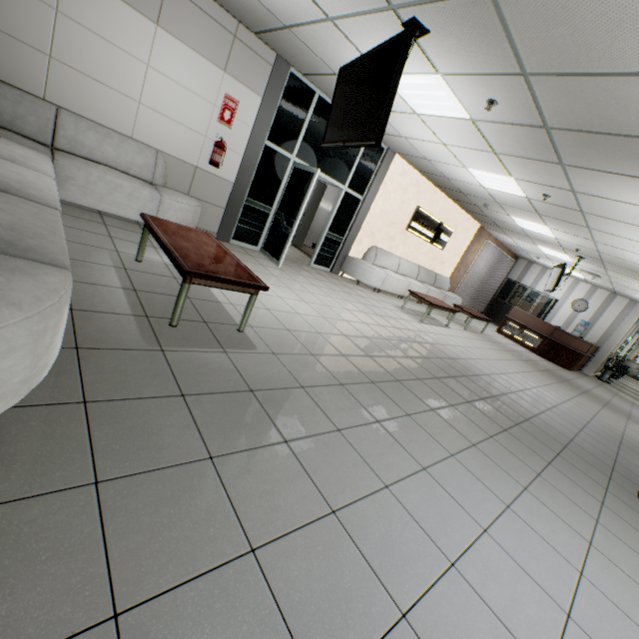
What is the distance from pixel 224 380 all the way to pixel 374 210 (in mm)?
7250

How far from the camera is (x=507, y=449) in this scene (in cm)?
332

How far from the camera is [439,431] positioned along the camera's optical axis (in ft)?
9.96

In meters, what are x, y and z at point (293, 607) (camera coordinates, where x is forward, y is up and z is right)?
(1.22, -1.10, -0.10)

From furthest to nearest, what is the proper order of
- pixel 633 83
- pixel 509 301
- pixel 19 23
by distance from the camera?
pixel 509 301
pixel 19 23
pixel 633 83

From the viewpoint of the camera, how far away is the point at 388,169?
793 centimetres

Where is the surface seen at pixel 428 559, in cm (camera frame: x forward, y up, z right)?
(168, -126, 58)

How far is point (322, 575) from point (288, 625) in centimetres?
25

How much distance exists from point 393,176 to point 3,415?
8.57 meters

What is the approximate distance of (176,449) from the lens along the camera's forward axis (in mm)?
1625

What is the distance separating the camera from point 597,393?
9.59 m

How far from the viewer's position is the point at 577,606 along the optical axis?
183 cm

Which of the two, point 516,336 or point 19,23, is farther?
point 516,336

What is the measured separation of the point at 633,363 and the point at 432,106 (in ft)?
103

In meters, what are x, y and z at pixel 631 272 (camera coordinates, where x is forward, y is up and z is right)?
(8.38, 1.24, 8.19)

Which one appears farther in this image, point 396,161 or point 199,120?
point 396,161

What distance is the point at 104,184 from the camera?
4.14 meters

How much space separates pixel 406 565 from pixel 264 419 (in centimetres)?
111

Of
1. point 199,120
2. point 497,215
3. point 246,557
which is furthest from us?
point 497,215

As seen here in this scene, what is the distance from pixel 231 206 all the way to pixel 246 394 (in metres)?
4.89

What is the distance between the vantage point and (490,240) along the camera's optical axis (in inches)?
510

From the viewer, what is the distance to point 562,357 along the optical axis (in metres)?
11.4

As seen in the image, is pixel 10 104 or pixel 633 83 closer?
pixel 633 83
